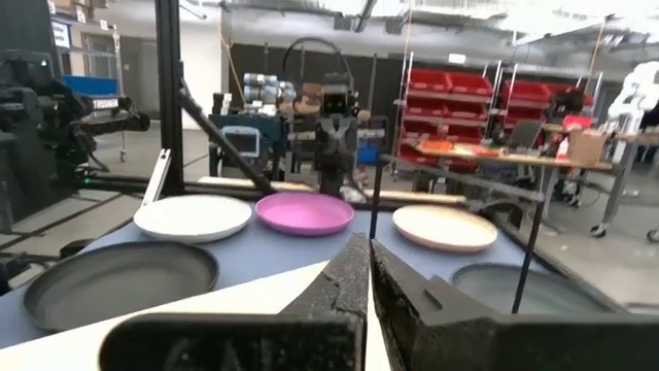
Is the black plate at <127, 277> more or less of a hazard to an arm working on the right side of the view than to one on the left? less
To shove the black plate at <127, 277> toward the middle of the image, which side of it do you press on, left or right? left
